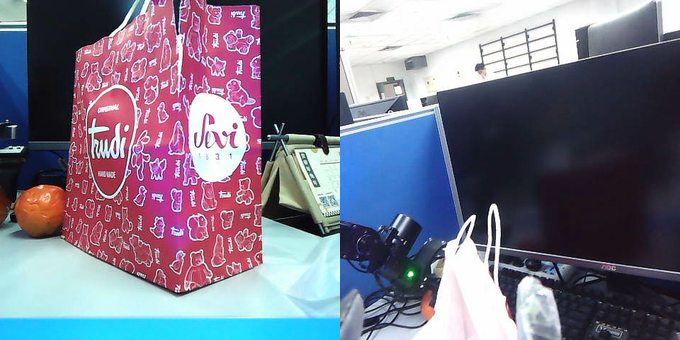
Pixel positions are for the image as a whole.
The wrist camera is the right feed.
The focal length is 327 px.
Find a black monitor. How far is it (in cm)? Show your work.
Location: (574, 153)
Edges: (567, 64), (567, 255)
Apparent size = 255 - 64 = 191 px
Actual size: about 34.7 cm
Depth = focal length * actual size / apparent size = 327 * 34.7 / 191 = 59.4 cm
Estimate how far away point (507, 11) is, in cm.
651.3
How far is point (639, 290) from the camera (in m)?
0.632
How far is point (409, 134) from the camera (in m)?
0.944
